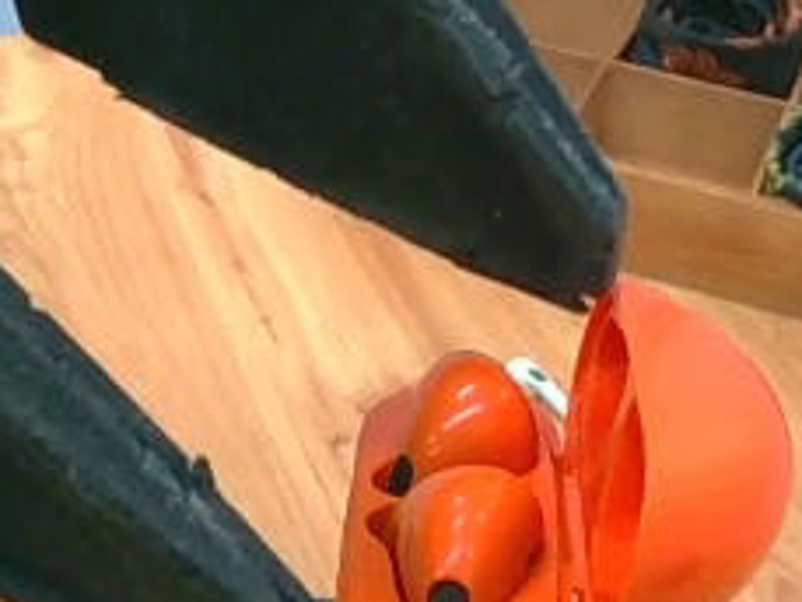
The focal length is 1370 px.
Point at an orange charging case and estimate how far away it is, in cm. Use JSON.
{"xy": [663, 484], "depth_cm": 10.7}
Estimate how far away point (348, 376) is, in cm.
51.3
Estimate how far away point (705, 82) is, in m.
0.609
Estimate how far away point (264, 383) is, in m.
0.505
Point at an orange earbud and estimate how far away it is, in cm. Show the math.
Position in the image: (471, 523)
Edge pixels: (393, 546), (541, 546)
Apparent span = 541 - 393 = 148 px
True span: about 1.3 cm
Distance from the camera = focal length * true span / apparent span = 1370 * 1.3 / 148 = 12.0 cm
